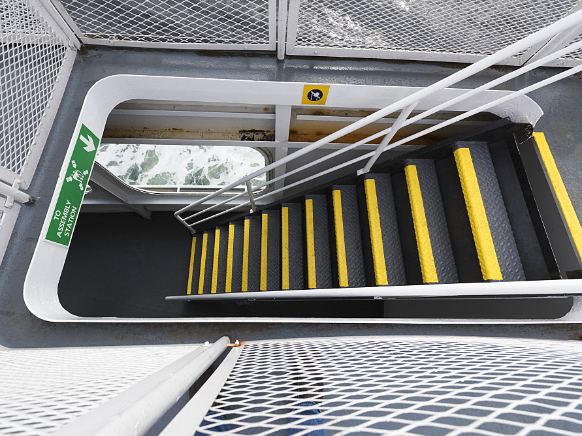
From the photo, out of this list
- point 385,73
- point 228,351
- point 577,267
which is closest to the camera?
point 228,351

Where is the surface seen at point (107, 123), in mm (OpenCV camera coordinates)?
(-1728, -887, 2849)

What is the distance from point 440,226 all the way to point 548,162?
74 cm

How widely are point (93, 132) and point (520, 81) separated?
2.94 m

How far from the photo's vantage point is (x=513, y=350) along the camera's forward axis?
94 cm

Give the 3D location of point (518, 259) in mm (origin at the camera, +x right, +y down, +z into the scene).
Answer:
(1425, 260, 1980)

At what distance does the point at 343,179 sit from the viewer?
2884 mm

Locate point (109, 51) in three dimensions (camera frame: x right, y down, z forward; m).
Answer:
(-1.23, -1.13, 2.05)

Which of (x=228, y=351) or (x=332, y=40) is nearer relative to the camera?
(x=228, y=351)

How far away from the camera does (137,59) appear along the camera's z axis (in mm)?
2043

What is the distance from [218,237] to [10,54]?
2829mm

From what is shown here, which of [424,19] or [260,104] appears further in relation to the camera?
[260,104]

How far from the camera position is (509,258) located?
198 cm

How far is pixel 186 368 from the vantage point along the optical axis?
72 centimetres

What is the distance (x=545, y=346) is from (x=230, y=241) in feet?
10.7

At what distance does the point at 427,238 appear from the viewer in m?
2.15

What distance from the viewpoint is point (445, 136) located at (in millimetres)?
2962

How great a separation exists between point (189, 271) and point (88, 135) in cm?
269

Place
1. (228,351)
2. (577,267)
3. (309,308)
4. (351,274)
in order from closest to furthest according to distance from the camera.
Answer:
(228,351)
(577,267)
(351,274)
(309,308)

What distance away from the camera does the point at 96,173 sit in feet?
11.1

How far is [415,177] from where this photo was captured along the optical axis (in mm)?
2363

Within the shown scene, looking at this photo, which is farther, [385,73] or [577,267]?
[385,73]

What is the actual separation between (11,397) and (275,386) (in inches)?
20.9
